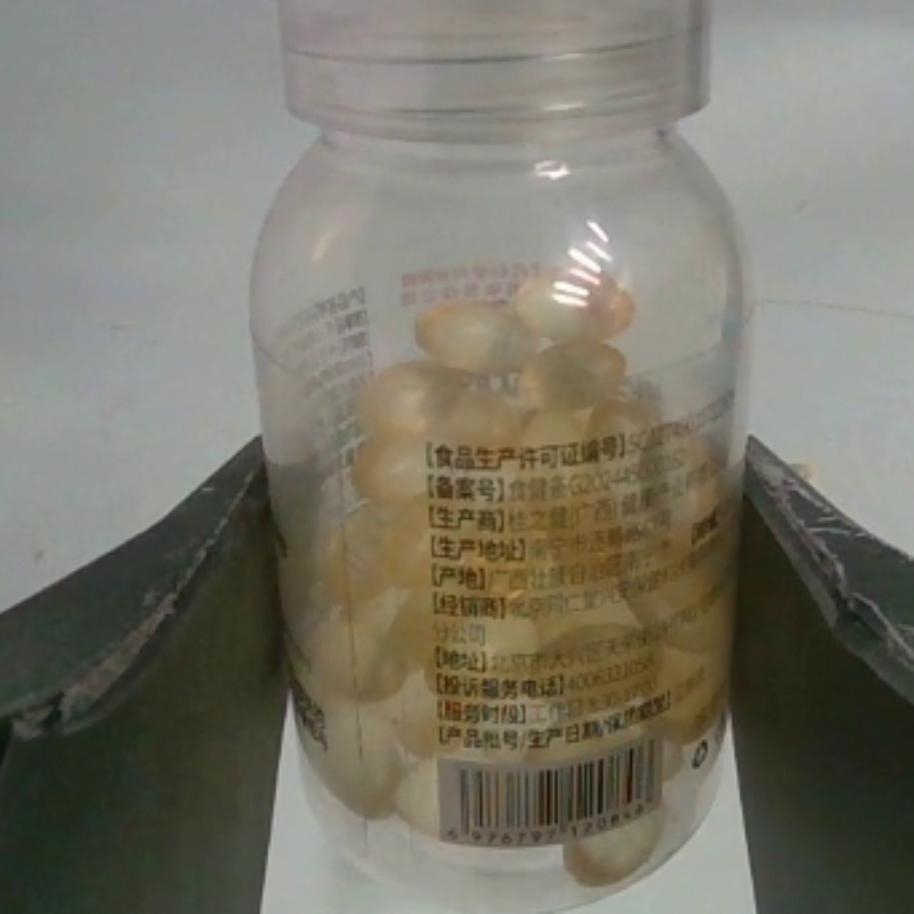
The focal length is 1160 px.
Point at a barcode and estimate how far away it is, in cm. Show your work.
Position in the image: (505, 805)
Endpoints: (442, 807), (658, 786)
Apparent span = √((658 - 442)² + (807 - 786)²) = 217 px
Actual span ≈ 2.1 cm
Depth = focal length × actual span / apparent span = 1160 × 2.1 / 217 = 11.2 cm
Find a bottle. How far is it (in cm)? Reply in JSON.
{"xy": [497, 288], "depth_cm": 9.9}
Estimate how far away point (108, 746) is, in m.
0.075
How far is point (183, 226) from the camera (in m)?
0.533
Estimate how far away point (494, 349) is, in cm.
9.9
